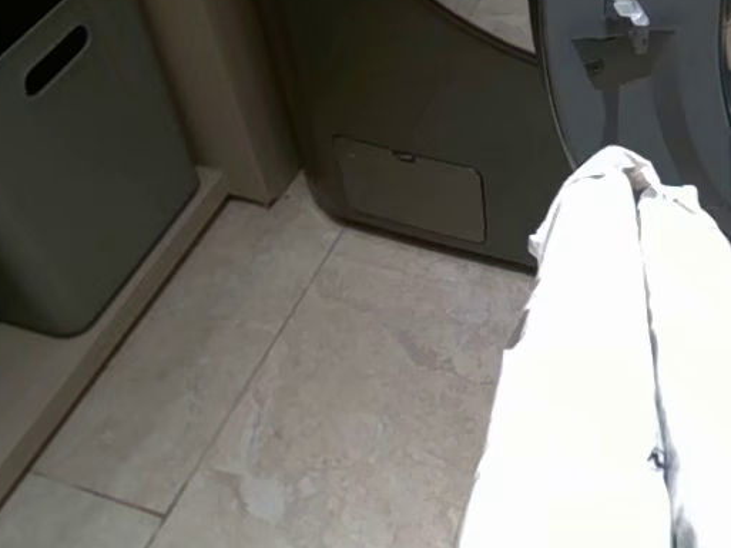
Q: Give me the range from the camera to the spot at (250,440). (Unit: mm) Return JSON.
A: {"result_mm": 969}
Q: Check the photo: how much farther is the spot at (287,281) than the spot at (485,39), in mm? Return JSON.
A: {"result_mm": 299}
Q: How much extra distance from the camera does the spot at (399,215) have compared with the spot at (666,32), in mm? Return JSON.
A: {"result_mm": 679}
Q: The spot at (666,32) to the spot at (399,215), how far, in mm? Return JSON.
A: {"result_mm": 685}
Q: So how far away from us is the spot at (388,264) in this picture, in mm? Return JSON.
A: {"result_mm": 1081}
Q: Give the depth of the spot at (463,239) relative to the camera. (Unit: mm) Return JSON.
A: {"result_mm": 1032}
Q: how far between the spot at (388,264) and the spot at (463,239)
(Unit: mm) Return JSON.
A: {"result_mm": 99}
